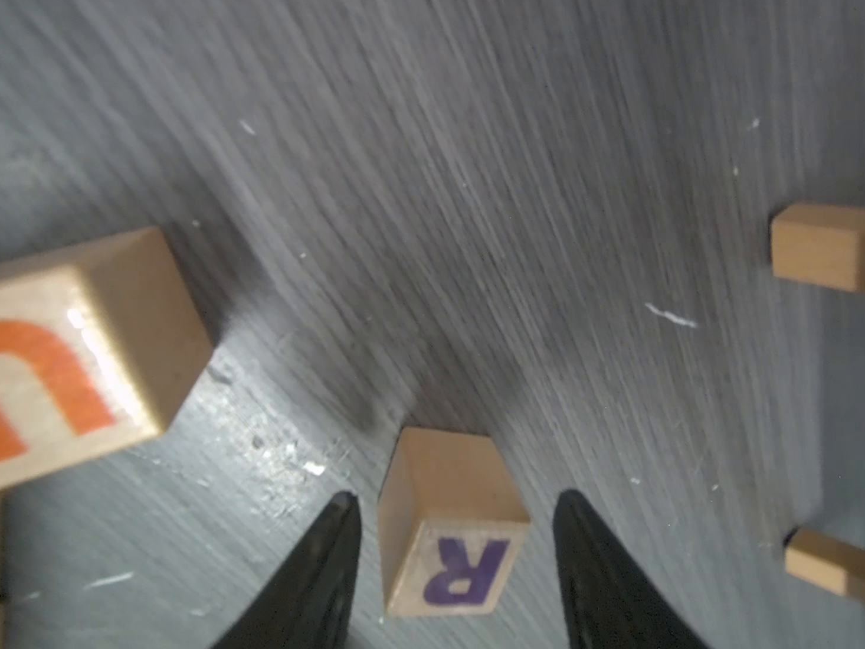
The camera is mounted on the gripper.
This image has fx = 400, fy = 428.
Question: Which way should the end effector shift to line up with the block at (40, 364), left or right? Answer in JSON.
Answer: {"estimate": "left"}

